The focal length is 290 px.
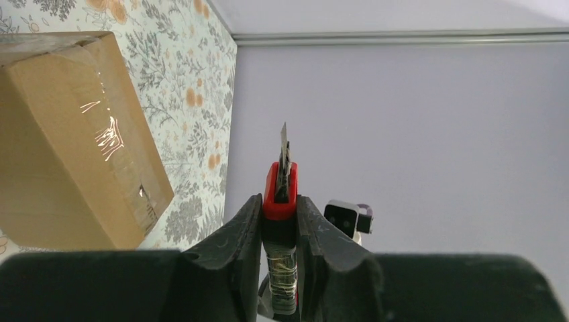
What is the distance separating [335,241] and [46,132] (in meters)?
0.200

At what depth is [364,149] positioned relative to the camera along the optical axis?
80.4 centimetres

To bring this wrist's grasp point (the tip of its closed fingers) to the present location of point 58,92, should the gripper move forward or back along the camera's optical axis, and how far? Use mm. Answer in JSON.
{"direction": "forward", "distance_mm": 35}

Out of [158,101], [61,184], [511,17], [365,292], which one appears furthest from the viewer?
[511,17]

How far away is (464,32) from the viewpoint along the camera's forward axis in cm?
76.5

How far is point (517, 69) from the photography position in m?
0.762

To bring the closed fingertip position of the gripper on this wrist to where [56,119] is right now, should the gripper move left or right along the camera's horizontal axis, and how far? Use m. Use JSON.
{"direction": "left", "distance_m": 0.148}

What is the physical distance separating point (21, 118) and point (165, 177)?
0.148 metres

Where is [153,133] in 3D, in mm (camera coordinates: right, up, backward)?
(-223, 51, -485)

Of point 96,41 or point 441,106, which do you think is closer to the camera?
point 96,41

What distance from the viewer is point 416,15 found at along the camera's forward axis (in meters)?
0.713

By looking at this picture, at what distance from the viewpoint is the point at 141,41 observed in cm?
44.3

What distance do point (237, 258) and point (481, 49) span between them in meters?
0.958

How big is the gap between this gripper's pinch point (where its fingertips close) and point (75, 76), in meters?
0.166

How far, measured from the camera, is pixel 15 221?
254 mm

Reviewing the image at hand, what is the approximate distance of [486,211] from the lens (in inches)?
29.29

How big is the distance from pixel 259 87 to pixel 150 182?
63.4cm

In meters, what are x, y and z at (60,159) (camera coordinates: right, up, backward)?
(-0.154, 0.003, -0.194)

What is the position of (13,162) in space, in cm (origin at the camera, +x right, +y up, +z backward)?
(-19.5, 0.1, -20.4)

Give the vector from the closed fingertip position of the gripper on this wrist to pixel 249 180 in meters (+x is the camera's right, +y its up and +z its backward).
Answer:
(-0.104, -0.030, -0.693)

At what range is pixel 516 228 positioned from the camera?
0.730 meters

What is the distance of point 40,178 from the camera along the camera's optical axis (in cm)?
20.9

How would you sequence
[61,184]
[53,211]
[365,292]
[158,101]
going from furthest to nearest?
[158,101]
[53,211]
[61,184]
[365,292]

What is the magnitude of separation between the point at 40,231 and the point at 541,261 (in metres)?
0.993

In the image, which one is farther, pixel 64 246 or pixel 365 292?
pixel 64 246

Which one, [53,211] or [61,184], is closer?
[61,184]

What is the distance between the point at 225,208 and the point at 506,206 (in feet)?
2.473
